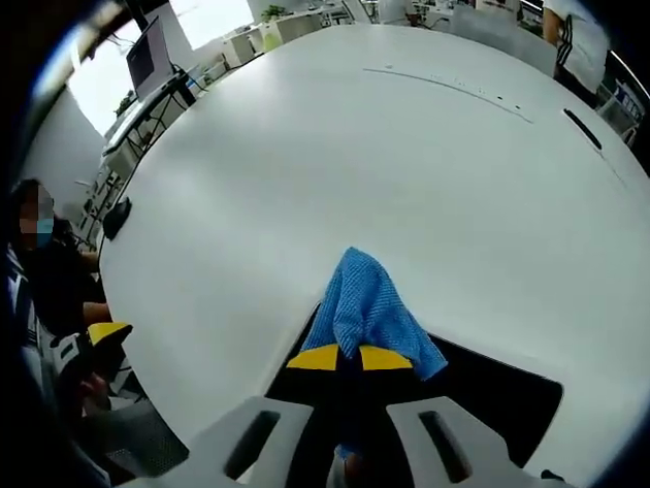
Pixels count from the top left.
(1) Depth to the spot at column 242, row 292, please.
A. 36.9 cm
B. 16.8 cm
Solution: B. 16.8 cm
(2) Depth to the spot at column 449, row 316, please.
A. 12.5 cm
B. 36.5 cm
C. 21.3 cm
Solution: A. 12.5 cm
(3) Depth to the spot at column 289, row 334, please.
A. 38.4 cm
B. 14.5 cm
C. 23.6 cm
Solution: B. 14.5 cm
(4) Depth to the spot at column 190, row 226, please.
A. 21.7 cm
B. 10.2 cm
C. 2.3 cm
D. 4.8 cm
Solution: A. 21.7 cm
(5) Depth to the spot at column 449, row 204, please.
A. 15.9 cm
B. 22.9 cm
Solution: A. 15.9 cm
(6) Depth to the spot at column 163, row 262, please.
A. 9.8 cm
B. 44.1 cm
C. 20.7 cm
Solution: C. 20.7 cm
